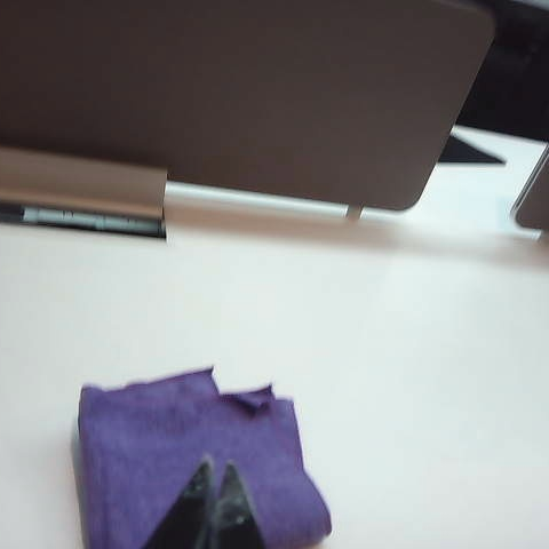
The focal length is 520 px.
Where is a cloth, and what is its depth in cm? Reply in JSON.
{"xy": [189, 452], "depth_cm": 39.0}
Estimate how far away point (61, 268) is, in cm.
56.1
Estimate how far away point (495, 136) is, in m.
1.544
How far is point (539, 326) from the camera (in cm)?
68.8
